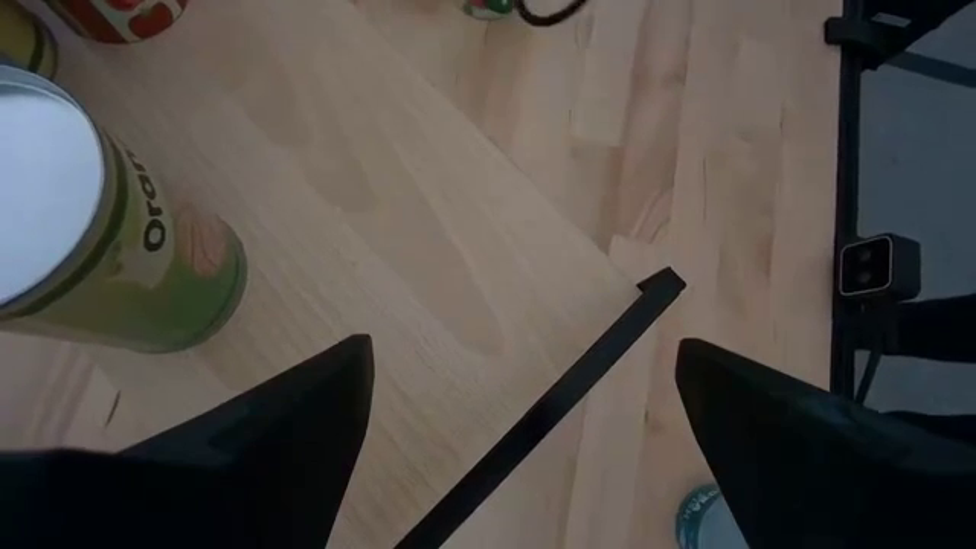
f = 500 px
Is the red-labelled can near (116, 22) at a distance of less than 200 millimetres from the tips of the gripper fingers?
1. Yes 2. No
2
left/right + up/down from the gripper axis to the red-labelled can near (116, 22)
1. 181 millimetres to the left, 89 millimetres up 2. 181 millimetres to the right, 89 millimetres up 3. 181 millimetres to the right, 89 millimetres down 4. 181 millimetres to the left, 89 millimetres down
1
